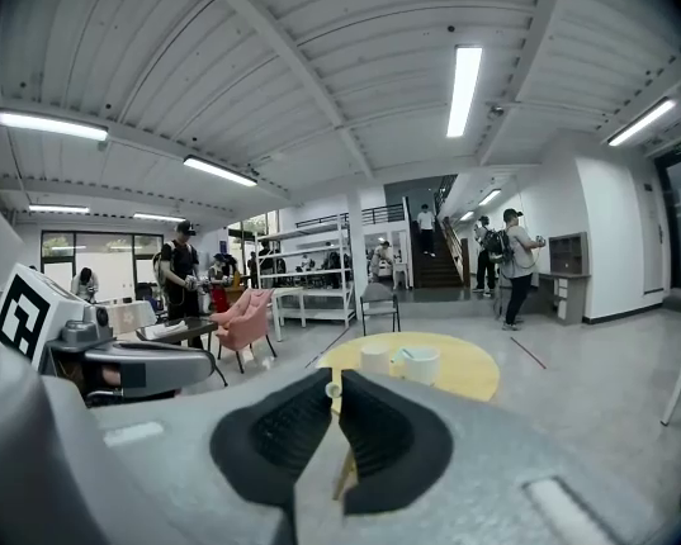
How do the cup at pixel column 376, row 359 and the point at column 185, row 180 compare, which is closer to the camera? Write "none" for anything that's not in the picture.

the cup at pixel column 376, row 359

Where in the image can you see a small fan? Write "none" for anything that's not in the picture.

none

